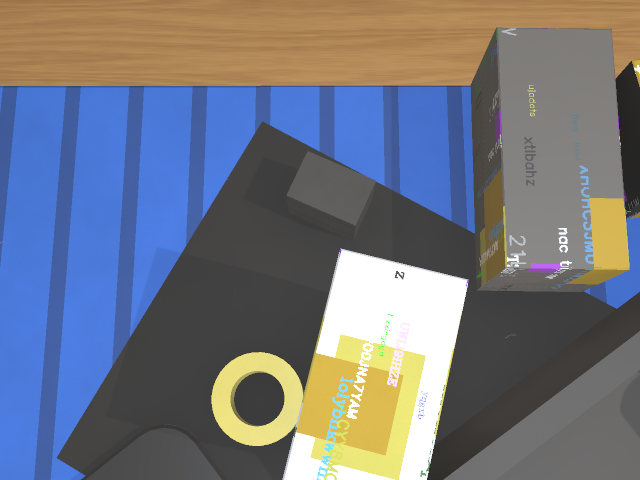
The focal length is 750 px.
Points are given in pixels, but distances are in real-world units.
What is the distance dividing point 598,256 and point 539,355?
93mm

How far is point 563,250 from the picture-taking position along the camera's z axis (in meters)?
0.40

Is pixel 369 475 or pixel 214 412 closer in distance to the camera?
pixel 369 475

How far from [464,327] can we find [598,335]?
0.08 m

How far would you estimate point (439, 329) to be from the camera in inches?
12.54

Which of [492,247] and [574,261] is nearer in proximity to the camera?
[574,261]

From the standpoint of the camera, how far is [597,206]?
405 millimetres

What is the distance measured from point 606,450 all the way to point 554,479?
3.6cm

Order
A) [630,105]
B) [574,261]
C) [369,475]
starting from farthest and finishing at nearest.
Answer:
[630,105] > [574,261] > [369,475]

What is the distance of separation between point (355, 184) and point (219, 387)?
145mm

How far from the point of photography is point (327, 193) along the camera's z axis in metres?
0.45

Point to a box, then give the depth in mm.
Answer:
(547, 162), 411 mm

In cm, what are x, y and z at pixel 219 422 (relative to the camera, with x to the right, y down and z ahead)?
(-5.9, 10.7, 44.0)

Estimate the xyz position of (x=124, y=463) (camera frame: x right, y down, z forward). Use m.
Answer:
(-0.116, 0.132, 0.444)

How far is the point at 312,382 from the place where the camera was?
1.031 feet

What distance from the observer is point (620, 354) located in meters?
0.35

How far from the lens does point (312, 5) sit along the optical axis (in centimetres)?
146.3

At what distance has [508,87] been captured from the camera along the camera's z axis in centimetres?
42.1
